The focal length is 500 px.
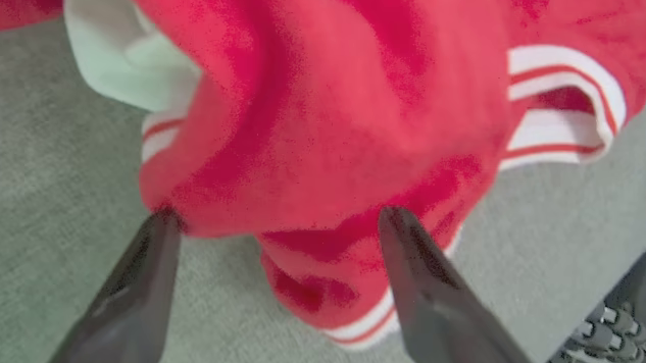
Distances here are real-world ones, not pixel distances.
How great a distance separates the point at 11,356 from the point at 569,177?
0.226m

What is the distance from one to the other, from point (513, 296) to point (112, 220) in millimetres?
168

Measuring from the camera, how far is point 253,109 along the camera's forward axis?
95 mm

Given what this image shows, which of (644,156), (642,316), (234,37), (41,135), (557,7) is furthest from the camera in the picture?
(642,316)

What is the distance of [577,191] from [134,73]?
209 millimetres

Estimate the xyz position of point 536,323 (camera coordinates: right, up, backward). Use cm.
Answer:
(9.4, -6.3, -23.3)

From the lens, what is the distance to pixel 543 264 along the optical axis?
0.232 metres

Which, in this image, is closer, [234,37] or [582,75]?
[234,37]

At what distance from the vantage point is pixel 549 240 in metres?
0.232

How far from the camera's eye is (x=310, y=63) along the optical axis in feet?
0.293

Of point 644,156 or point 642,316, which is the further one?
point 642,316

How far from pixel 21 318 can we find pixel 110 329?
71 mm

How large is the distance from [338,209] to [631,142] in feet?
0.716

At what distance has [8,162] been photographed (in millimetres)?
121

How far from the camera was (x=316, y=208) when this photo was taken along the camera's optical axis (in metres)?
0.103

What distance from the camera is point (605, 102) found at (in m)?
0.182

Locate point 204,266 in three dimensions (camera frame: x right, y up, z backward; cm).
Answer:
(-3.6, -2.5, -15.0)

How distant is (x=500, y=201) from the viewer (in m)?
0.213

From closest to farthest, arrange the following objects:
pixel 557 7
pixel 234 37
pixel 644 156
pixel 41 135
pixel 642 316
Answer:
pixel 234 37, pixel 41 135, pixel 557 7, pixel 644 156, pixel 642 316

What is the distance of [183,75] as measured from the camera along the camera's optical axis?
10.3 centimetres

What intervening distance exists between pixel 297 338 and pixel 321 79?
0.347 feet

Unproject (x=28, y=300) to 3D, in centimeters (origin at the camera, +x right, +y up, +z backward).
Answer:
(-7.7, -3.1, -12.6)
